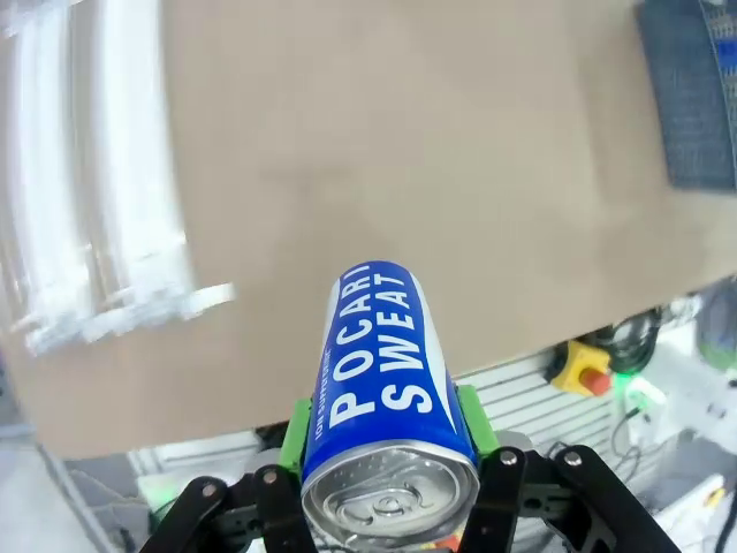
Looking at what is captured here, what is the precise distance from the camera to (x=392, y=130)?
383 mm

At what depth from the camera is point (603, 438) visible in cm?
68.1

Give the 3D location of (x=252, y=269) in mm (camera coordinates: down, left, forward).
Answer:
(-13, 110, 387)

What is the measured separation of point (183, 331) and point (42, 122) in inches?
10.62

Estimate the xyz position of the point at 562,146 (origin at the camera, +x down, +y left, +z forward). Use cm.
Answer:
(-15.1, -21.5, 41.5)

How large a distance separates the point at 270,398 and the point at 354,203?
0.704ft

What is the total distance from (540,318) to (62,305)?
52.1cm

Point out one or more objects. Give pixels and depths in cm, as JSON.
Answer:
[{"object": "held can", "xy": [388, 403], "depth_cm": 10.5}, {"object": "dispenser", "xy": [105, 196], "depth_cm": 34.1}]

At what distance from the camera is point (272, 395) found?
414mm

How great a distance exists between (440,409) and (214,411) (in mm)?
367

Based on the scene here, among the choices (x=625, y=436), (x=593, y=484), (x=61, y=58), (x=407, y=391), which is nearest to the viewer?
(x=593, y=484)

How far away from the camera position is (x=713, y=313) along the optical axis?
2.201 ft

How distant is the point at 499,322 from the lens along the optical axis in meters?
0.440

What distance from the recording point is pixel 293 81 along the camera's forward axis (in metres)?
0.359

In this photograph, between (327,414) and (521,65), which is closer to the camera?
(327,414)

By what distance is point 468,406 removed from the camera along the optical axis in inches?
4.86

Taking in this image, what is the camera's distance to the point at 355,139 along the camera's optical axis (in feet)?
1.244

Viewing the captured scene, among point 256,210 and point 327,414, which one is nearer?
point 327,414
